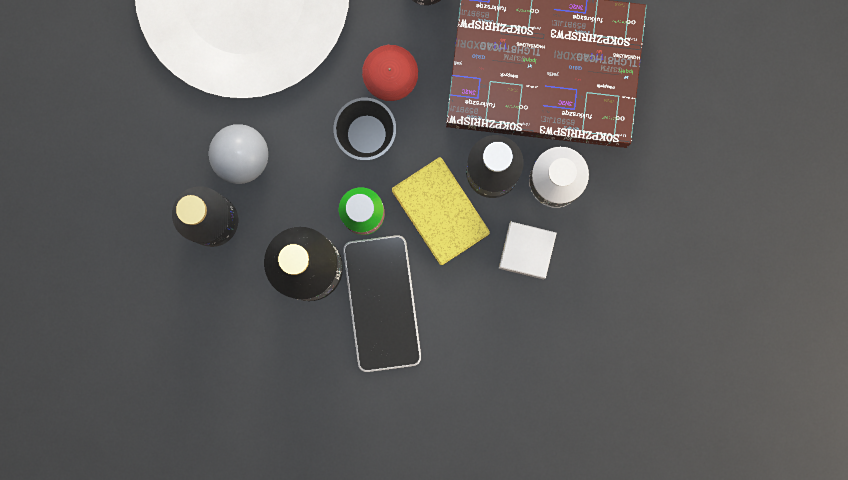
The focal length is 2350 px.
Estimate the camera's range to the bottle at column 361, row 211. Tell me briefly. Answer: The bottle at column 361, row 211 sits about 8.3 feet away.
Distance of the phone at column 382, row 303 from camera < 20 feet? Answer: yes
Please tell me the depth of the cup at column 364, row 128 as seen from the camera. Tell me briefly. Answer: The camera is 8.7 feet from the cup at column 364, row 128.
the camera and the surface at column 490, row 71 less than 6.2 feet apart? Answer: no
